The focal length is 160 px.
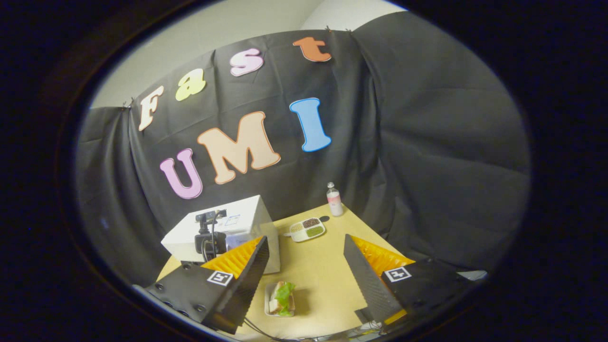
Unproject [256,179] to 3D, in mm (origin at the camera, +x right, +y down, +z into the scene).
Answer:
(-240, 26, 729)

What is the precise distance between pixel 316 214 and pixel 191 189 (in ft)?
2.345

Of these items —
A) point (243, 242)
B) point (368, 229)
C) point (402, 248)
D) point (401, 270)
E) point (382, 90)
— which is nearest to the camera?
point (401, 270)

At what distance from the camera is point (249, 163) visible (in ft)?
2.293

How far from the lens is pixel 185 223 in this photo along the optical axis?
477 mm

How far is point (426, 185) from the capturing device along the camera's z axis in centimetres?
59.2

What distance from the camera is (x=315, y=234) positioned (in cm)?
60.0

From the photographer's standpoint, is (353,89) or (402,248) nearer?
(353,89)

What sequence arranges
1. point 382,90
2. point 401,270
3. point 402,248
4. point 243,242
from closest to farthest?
point 401,270
point 243,242
point 382,90
point 402,248

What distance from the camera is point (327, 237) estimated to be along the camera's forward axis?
0.574m

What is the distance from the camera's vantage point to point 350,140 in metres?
0.760

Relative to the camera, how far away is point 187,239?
34.7cm

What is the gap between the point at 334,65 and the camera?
2.102 ft

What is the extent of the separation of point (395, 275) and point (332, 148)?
750 mm

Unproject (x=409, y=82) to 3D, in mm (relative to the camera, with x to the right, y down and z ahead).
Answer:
(506, -504, 449)

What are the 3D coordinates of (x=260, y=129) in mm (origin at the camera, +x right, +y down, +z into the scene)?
(-210, -247, 668)

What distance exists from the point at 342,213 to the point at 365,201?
28.9 centimetres

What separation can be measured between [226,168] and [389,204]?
101.4 centimetres

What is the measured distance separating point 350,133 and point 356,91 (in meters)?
0.282

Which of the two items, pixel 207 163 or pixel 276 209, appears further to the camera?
pixel 276 209

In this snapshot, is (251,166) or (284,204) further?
(284,204)

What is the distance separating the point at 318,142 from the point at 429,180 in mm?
630

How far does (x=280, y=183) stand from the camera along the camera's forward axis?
2.489 ft
